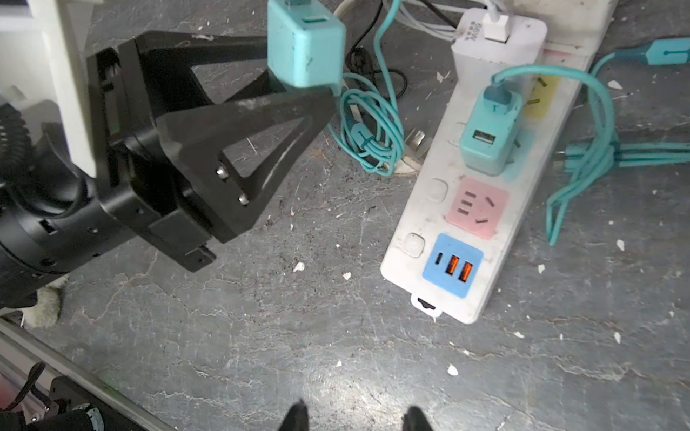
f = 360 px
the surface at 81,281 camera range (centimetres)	50.9
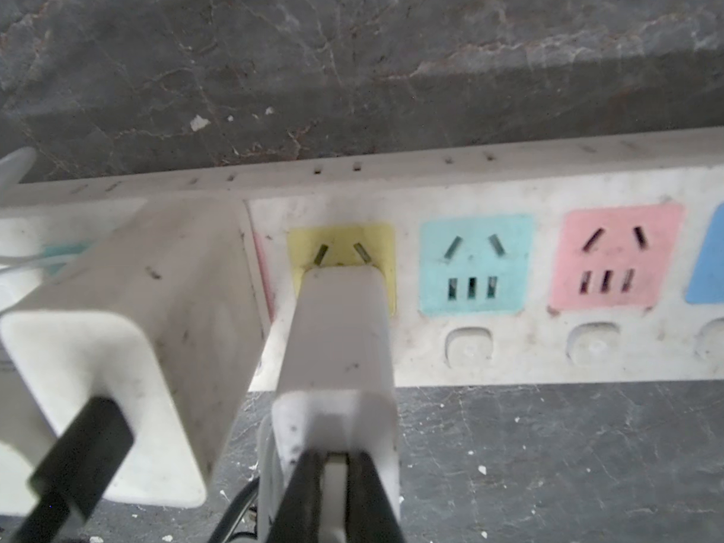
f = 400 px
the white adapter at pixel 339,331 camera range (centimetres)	9.9
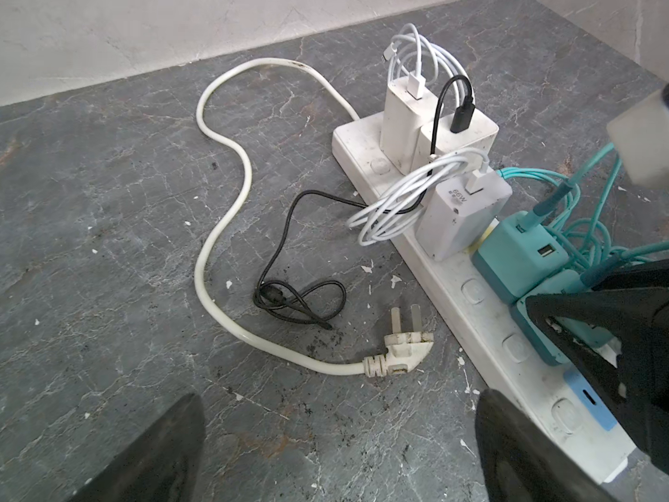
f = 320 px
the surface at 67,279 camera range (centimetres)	25.6
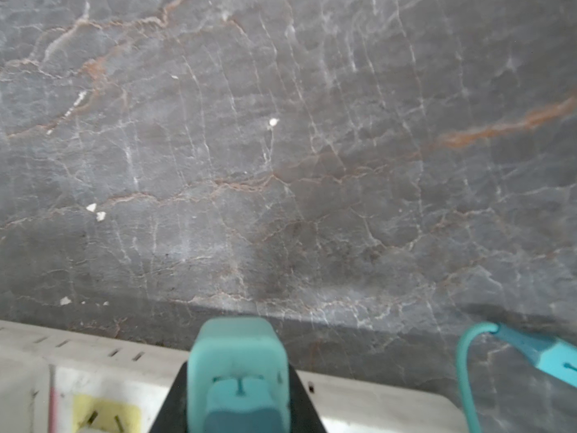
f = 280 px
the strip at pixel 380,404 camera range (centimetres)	12.2
